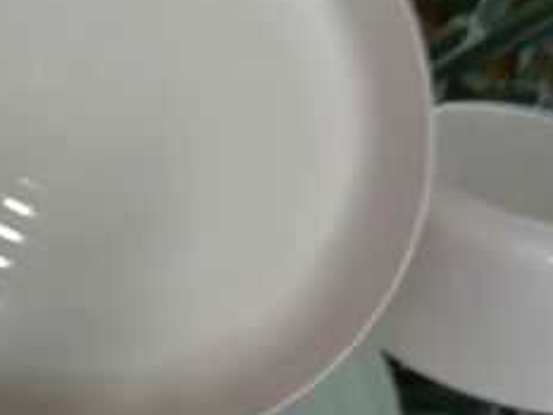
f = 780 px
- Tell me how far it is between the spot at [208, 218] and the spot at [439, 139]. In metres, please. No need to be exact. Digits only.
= 0.09
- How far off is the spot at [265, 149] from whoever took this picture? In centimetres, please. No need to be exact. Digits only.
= 22
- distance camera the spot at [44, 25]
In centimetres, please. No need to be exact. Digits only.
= 20
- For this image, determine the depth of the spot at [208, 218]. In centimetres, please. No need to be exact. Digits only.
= 21
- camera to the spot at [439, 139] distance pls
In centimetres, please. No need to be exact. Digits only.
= 26
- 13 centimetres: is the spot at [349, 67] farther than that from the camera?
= Yes.
